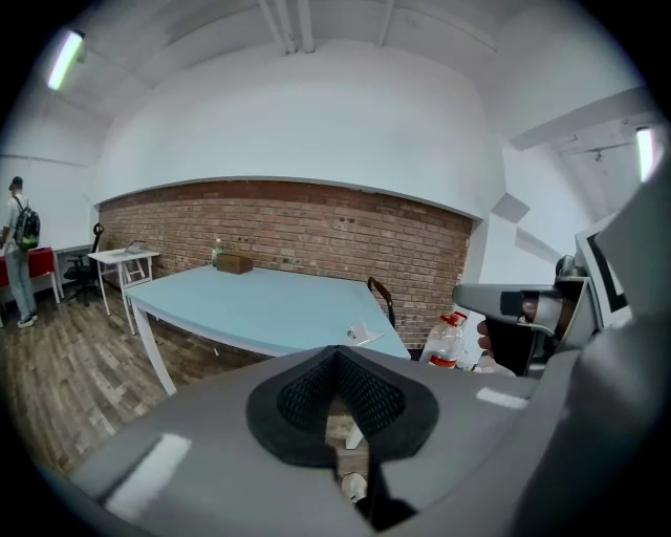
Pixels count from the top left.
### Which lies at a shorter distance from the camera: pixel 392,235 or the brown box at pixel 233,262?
The brown box at pixel 233,262

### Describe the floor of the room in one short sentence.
The floor has wood-look planks in brownish-grey tones.

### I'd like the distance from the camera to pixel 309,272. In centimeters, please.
115.1 cm

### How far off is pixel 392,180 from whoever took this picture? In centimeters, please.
91.3 cm

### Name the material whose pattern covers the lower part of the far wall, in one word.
Brick

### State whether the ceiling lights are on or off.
They are on.

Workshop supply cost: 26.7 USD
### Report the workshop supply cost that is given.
The workshop supply cost is 26.7 USD.

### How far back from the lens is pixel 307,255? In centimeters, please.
113.0 cm

